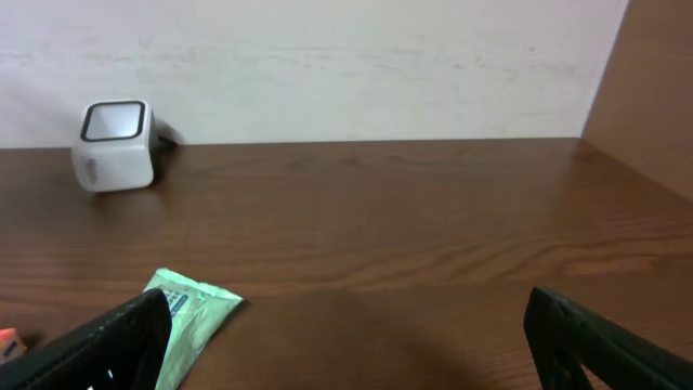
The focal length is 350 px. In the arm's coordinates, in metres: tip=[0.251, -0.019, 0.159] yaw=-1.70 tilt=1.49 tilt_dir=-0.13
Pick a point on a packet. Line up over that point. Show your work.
Packet: at (200, 302)
Spot straight below the gripper: below the picture
Gap right in the picture ≈ -0.111 m
Gap up in the picture ≈ 0.129 m
Picture right, in the arm's axes = (cos(yaw), sin(yaw)) = (cos(-1.70), sin(-1.70)) = (-0.129, -0.992)
Picture up, in the arm's axes = (-sin(yaw), cos(yaw)) = (0.992, -0.129)
Move = gap right × picture right + gap up × picture up = -0.111 × (-0.129, -0.992) + 0.129 × (0.992, -0.129) = (0.142, 0.093) m
Goal = tip + move = (0.251, -0.019) + (0.142, 0.093) = (0.393, 0.074) m
Distance to move = √(0.142² + 0.093²) = 0.170 m
Lined up before moving (within 0.02 m)? 0.170 ≥ 0.02, so no
